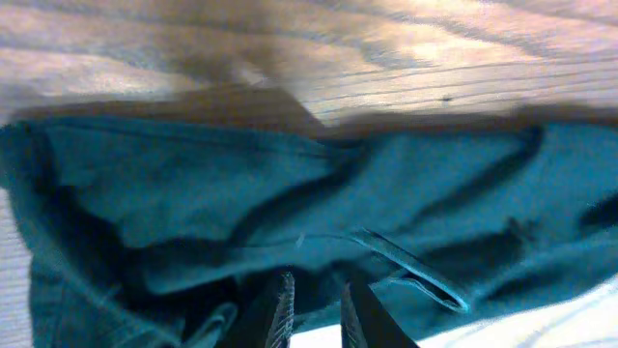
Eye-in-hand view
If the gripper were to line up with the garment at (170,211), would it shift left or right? left
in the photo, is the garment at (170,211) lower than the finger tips no
